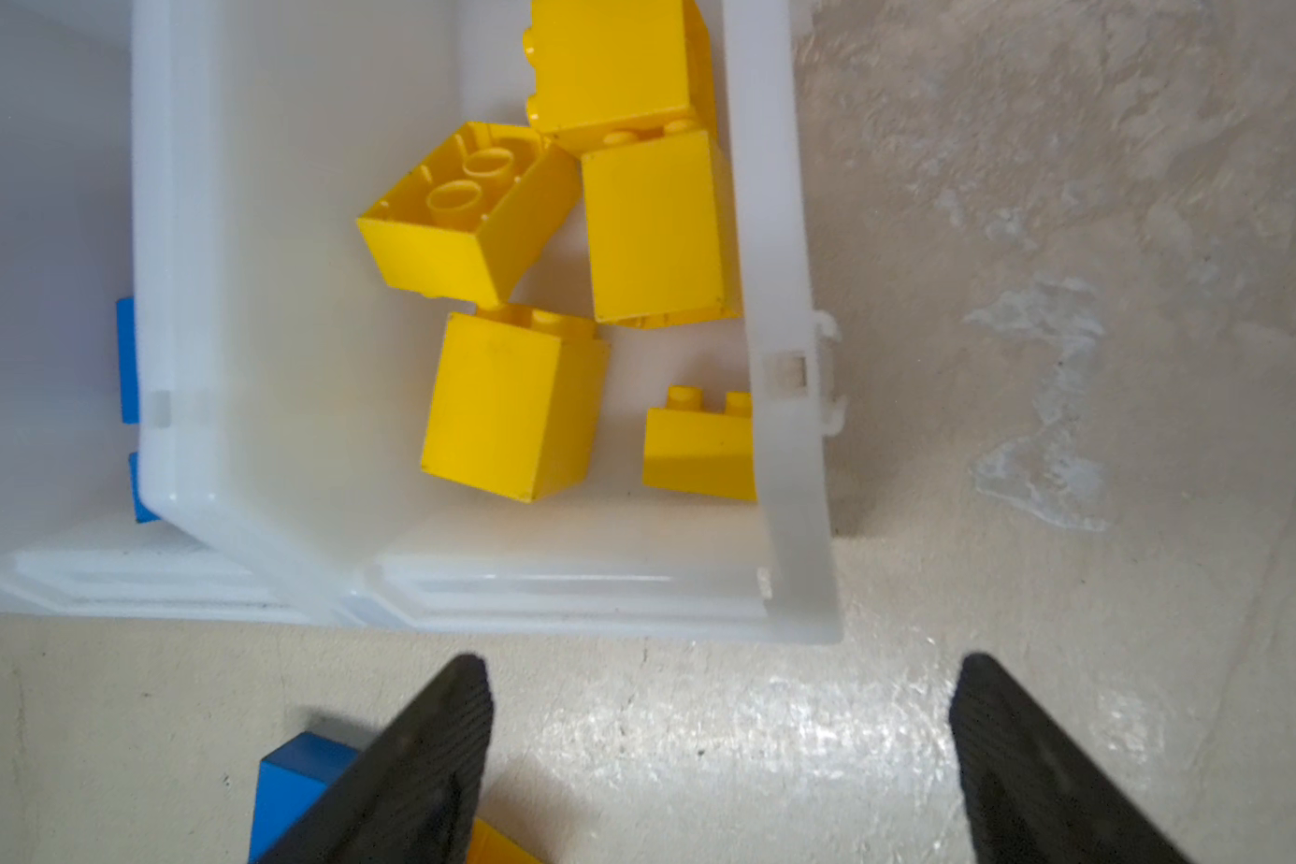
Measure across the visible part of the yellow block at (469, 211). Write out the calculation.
True size ~ 3.8 cm
Edges: (411, 171), (536, 259)
Apparent size = sqrt((536 - 411)**2 + (259 - 171)**2) = 153 px
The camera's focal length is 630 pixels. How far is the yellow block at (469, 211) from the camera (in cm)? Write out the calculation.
Distance from the camera = focal length * true size / apparent size = 630 * 3.8 / 153 = 15.6 cm
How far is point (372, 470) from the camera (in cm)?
15.2
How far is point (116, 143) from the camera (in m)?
0.21
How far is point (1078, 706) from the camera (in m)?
0.15
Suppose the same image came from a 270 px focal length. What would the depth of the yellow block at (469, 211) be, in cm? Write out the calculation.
Distance from the camera = focal length * true size / apparent size = 270 * 3.8 / 153 = 6.7 cm
